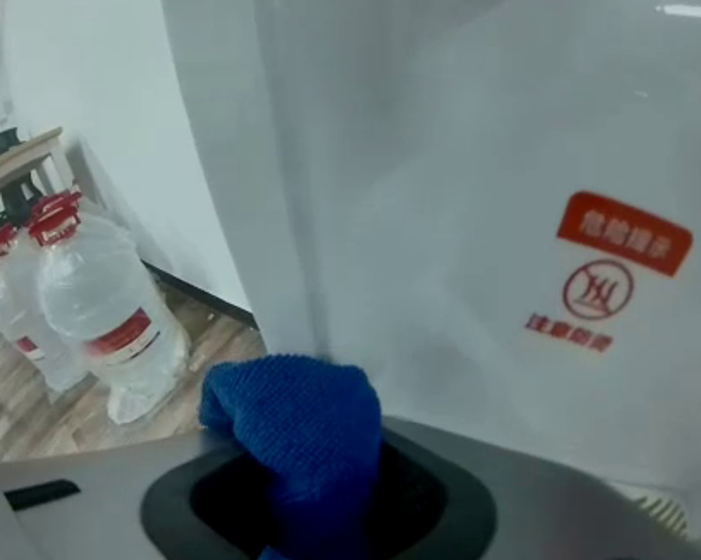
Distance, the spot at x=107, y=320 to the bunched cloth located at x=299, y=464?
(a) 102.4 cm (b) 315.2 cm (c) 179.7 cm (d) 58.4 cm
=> (d) 58.4 cm
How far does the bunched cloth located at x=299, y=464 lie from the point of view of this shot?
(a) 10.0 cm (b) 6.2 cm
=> (b) 6.2 cm
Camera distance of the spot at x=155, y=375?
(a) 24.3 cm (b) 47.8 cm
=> (b) 47.8 cm
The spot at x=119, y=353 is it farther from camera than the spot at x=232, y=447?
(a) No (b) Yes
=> (b) Yes
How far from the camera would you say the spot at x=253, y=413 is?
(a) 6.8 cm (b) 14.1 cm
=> (a) 6.8 cm
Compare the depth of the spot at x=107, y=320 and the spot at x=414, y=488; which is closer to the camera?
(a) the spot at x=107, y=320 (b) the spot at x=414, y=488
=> (b) the spot at x=414, y=488
